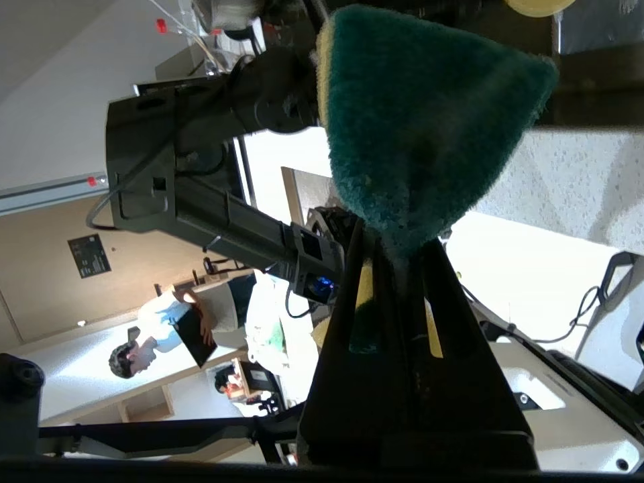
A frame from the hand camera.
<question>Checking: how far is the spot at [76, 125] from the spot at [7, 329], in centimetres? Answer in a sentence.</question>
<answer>From the spot at [76, 125] to the spot at [7, 329] it is 220 centimeters.</answer>
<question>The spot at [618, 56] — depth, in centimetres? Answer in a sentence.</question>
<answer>From the lens, the spot at [618, 56] is about 50 centimeters away.</answer>
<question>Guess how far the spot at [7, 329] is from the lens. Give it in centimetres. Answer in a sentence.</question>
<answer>The photo places the spot at [7, 329] at a depth of 308 centimeters.</answer>
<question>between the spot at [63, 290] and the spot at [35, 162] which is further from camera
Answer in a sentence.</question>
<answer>Of the spot at [63, 290] and the spot at [35, 162], the more distant from the viewpoint is the spot at [63, 290].</answer>
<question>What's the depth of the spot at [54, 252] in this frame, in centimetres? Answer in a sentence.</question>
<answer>Along the camera's viewing axis, the spot at [54, 252] is 304 centimeters out.</answer>
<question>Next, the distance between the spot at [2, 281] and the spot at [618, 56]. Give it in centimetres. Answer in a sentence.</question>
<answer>Taking depth into account, the spot at [2, 281] and the spot at [618, 56] are 353 centimeters apart.</answer>
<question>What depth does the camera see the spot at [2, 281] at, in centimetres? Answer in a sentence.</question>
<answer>The photo places the spot at [2, 281] at a depth of 298 centimeters.</answer>
